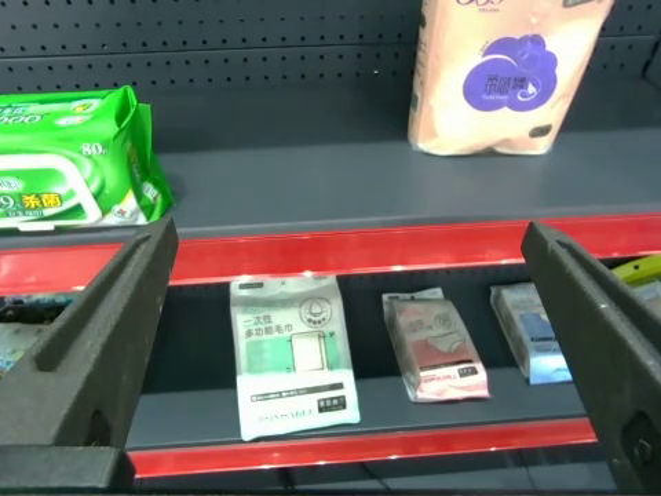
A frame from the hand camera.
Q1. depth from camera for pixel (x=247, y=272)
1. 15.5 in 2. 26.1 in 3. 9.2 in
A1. 1

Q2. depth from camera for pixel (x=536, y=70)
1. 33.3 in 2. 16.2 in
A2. 2

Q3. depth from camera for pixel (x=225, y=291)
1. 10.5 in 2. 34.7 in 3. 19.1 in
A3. 2

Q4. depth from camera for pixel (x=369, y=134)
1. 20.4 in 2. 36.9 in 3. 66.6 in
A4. 1

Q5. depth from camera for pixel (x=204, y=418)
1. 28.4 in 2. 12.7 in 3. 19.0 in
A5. 1

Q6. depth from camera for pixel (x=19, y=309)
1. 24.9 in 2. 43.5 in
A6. 1

